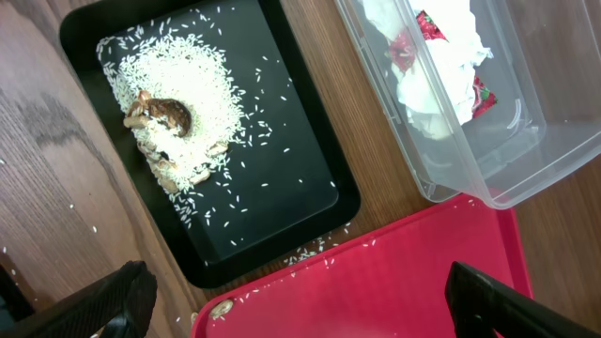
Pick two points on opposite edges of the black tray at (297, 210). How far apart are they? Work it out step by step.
Real size ~ 19.3 cm
Edges: (122, 160), (306, 68)
Apparent size = sqrt((306 - 122)**2 + (160 - 68)**2) = 206 px
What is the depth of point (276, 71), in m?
0.322
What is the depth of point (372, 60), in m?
0.337
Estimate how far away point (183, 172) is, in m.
0.312
